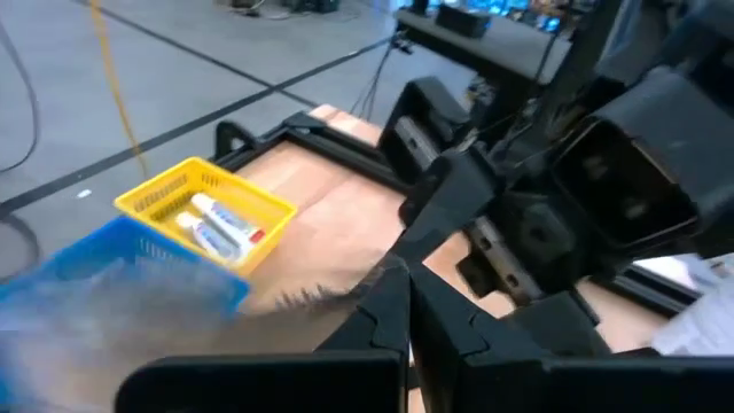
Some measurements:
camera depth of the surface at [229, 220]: 43.7 cm
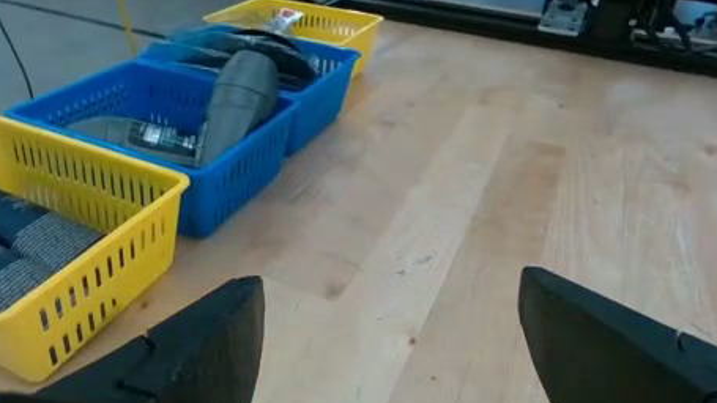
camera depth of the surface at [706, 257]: 32.0 cm
